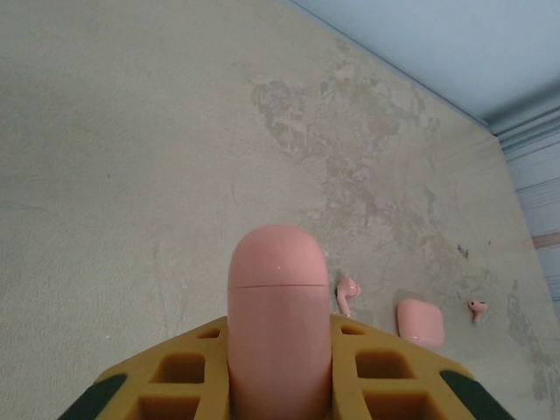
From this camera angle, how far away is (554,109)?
714 mm

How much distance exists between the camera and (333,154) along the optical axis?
1.156ft

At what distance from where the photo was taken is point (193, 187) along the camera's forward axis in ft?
0.787

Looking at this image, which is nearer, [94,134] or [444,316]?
[94,134]

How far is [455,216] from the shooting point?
0.485 meters

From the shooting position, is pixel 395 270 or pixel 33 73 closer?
pixel 33 73

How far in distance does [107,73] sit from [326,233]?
8.34 inches

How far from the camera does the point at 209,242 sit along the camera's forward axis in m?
0.234

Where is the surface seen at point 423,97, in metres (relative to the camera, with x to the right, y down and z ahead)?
(0.241, -0.180, 0.554)

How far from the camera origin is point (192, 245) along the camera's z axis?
0.740ft

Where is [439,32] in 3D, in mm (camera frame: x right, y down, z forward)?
(278, -298, 576)

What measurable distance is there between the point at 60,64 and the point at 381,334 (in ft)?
0.777

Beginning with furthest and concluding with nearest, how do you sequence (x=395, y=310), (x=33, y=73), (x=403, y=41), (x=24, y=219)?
(x=403, y=41), (x=395, y=310), (x=33, y=73), (x=24, y=219)

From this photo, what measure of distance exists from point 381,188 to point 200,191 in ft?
0.748

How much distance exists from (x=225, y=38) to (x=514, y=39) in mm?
576

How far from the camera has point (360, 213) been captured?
34.9cm

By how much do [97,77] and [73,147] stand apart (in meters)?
0.055

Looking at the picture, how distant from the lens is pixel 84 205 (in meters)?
0.192

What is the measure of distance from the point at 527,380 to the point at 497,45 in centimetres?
55.6

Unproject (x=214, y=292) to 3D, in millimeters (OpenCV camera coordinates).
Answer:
(-41, 56, 225)

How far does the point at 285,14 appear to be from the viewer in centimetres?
38.0

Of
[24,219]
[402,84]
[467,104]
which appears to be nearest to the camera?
[24,219]

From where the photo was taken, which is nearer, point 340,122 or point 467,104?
point 340,122
